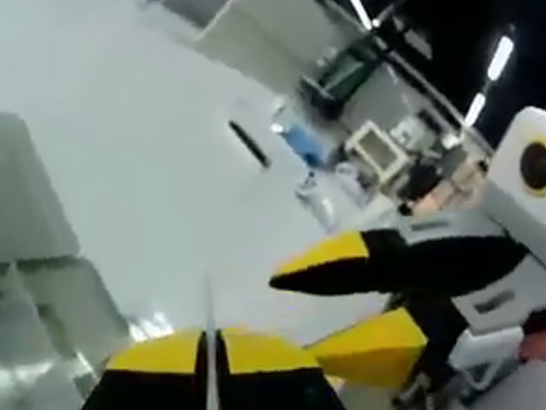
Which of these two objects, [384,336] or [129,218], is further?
[129,218]

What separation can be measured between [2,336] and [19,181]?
0.331 ft

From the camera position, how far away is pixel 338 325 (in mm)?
496

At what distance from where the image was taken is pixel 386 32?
2.071m

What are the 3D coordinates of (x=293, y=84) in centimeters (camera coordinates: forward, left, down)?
(166.3, -9.7, -51.5)

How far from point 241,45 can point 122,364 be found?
124.5 centimetres

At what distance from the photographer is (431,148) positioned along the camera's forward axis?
212.23 inches

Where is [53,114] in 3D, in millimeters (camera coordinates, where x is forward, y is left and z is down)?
(345, 219, -88)

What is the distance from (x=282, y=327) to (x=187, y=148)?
277 mm

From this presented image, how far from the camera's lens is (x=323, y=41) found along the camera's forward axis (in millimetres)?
1541

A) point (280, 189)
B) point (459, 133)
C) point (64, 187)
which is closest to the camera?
point (64, 187)

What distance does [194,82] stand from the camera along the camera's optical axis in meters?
0.797

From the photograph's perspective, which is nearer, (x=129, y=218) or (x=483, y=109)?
(x=129, y=218)

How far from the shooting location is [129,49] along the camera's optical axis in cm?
64.8

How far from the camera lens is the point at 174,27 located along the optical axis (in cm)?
109.8

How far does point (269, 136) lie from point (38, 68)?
23.72 inches

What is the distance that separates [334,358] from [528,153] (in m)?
0.129

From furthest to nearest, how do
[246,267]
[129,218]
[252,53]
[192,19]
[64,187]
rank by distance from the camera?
1. [192,19]
2. [252,53]
3. [246,267]
4. [129,218]
5. [64,187]

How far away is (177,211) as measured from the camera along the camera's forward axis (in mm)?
405

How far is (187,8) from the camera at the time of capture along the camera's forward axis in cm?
144.1

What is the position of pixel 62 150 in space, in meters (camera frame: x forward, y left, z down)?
(0.322, 0.191, -0.047)

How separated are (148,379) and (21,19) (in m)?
0.542
